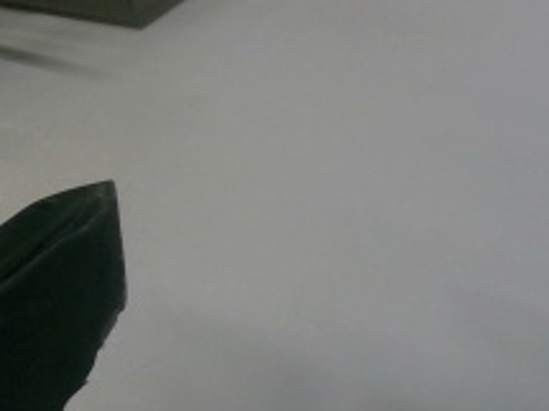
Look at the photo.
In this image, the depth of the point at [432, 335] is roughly 17 centimetres.
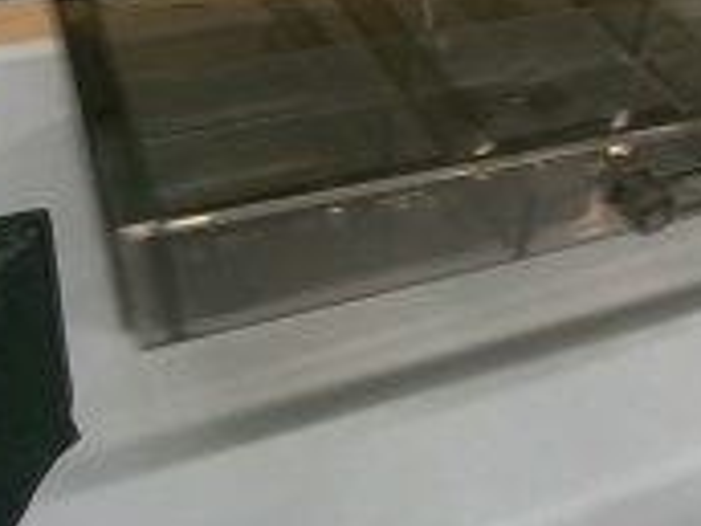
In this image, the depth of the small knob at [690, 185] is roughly 18 centimetres.
